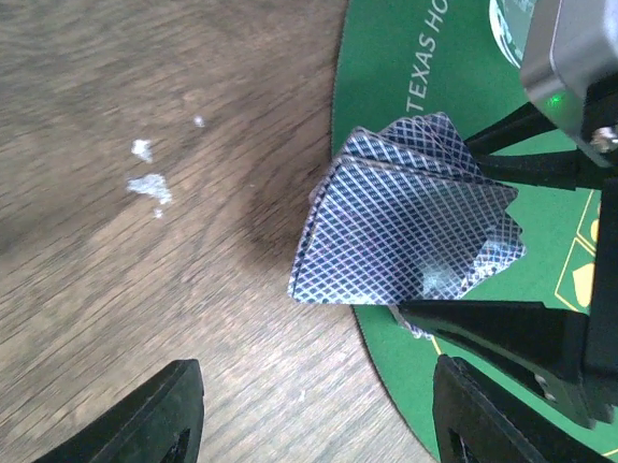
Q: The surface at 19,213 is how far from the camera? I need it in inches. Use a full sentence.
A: Looking through the camera, the surface at 19,213 is about 5.7 inches away.
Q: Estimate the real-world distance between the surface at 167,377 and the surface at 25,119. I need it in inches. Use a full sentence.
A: The surface at 167,377 and the surface at 25,119 are 4.6 inches apart.
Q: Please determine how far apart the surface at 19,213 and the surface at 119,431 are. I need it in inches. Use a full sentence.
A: distance from the surface at 19,213 to the surface at 119,431 is roughly 4.5 inches
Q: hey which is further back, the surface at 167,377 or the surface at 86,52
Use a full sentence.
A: Checking the surface at 167,377 against the surface at 86,52, the farther from the camera turns out to be the surface at 86,52.
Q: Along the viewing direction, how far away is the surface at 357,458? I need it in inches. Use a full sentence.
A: From the viewpoint of this photo, the surface at 357,458 is 8.2 inches away.
